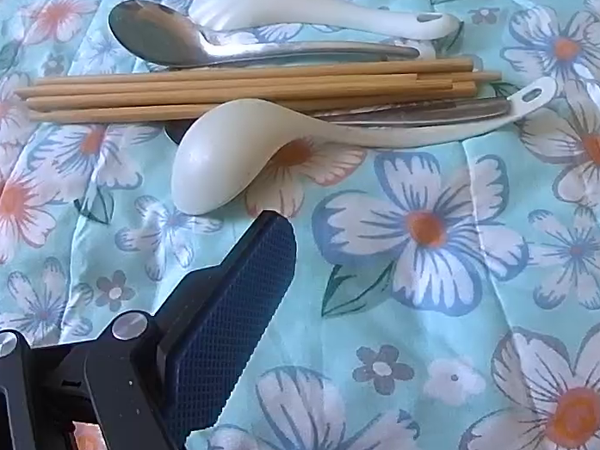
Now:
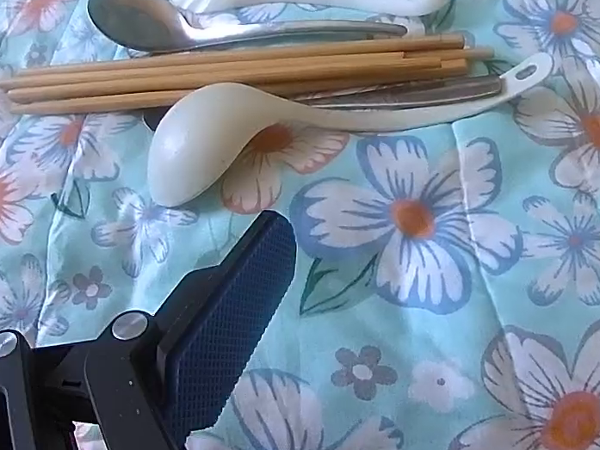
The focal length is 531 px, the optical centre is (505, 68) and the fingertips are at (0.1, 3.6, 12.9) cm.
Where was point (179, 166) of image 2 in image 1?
[204, 177]
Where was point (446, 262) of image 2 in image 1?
[457, 269]
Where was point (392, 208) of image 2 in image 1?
[407, 219]
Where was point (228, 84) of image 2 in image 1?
[251, 100]
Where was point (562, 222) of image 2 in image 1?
[564, 233]
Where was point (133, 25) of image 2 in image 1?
[153, 39]
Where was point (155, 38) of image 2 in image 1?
[174, 53]
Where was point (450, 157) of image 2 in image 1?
[461, 173]
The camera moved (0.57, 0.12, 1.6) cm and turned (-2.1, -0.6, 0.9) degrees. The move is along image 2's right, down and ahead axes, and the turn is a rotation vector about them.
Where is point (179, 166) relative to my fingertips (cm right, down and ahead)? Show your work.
Same point in image 1: (204, 177)
Lens distortion: too large to triangulate
Depth by eye ≈ 16.2 cm
Right of the camera ≈ -11.7 cm
Down from the camera ≈ 3.5 cm
Offset = (right, down, depth) − fingertips = (-11.7, 3.5, 16.2) − (0.1, 3.6, 12.9) = (-11.8, -0.1, 3.3) cm
Between the fingers? no
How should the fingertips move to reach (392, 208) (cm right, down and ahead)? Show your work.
Same point in image 1: (407, 219)
Lens distortion: small
Corrected for the turn = (407, 219) rotated by (2.1, 0.6, -0.9) degrees = (416, 199)
Disparity in x = 416 − 392 = 24 px
Pixels from centre = 416 − 505 = -89 px
Depth = (focal length × move right − pixels from centre × move ahead) / disparity = (531 × 0.57 − (-89) × 1.6) / 24 = (302.67 − (-142.4)) / 24 = 445.07 / 24 = 18.5 cm
Right of the camera ≈ -4.1 cm
Down from the camera ≈ 5.1 cm
Offset = (right, down, depth) − fingertips = (-4.1, 5.1, 18.5) − (0.1, 3.6, 12.9) = (-4.2, 1.5, 5.6) cm
Between the fingers? no
